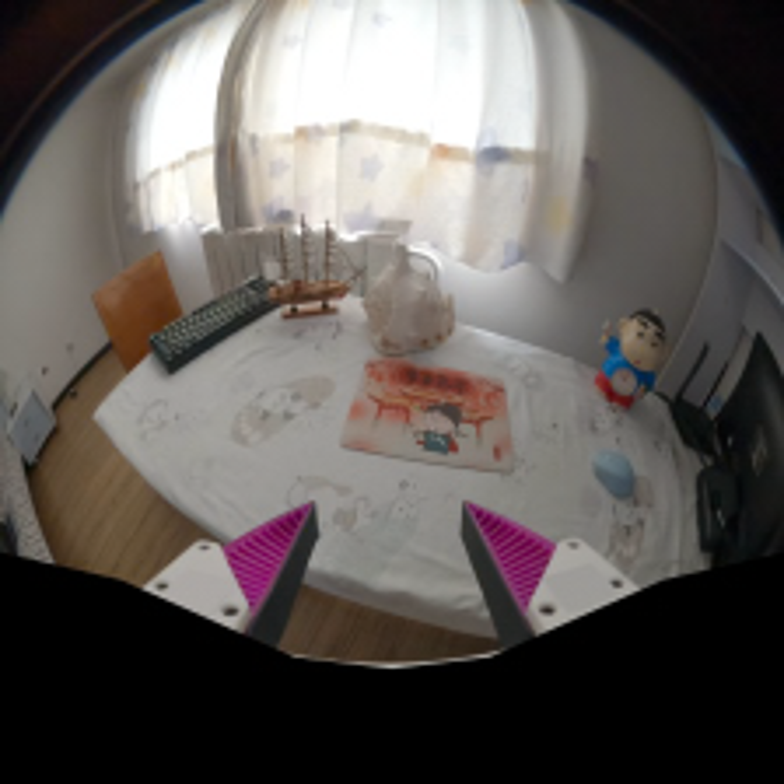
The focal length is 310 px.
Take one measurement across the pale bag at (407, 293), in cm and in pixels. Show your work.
True size: about 21.0 cm
Endpoints: (399, 246), (417, 353)
Size in pixels = sqrt((417 - 399)^2 + (353 - 246)^2) = 109 px
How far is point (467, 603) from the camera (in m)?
0.287
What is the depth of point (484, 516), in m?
0.128
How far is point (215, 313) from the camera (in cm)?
58.1
